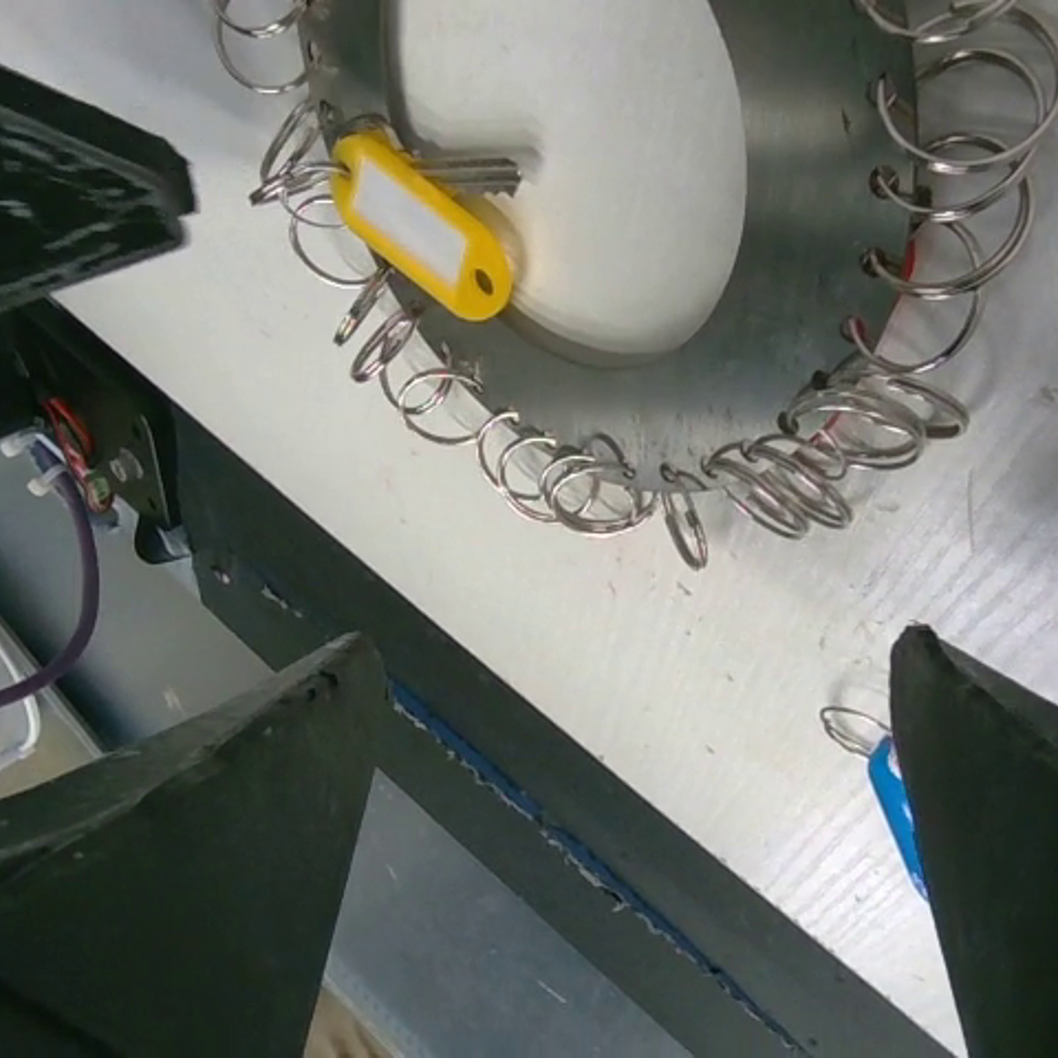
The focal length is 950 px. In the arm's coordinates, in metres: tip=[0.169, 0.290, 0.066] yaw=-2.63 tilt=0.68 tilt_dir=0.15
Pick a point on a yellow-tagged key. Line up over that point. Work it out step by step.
Yellow-tagged key: pixel (404, 214)
Where the gripper would land: (790, 507)
Offset right in the image ≈ -0.092 m
Offset up in the image ≈ 0.038 m
Image right, in the arm's axes = (cos(yaw), sin(yaw)) = (cos(-2.63), sin(-2.63)) = (-0.872, -0.490)
Image up, in the arm's axes = (-sin(yaw), cos(yaw)) = (0.490, -0.872)
Move = offset right × image right + offset up × image up = -0.092 × (-0.872, -0.490) + 0.038 × (0.490, -0.872) = (0.099, 0.012) m
New position = tip + move = (0.169, 0.290) + (0.099, 0.012) = (0.268, 0.302) m
Distance to move = √(0.099² + 0.012²) = 0.100 m
Lined up to begin with (within 0.02 m)? 0.100 ≥ 0.02, so no
